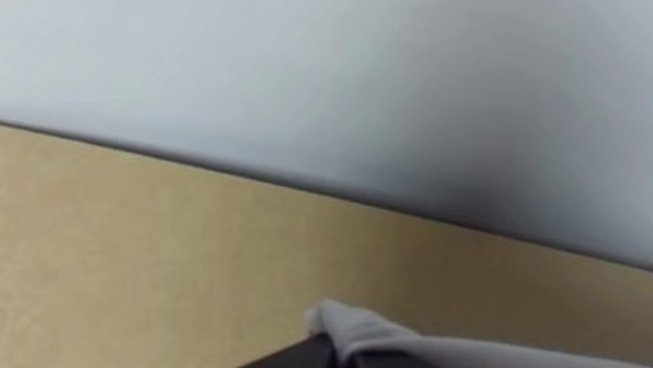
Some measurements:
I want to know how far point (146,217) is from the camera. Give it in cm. 23.1 cm
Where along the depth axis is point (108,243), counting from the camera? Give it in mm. 218 mm
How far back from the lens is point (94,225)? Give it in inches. 8.7 in
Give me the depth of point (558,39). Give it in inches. 8.0 in
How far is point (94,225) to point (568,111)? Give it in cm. 24.4 cm
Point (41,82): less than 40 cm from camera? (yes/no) yes
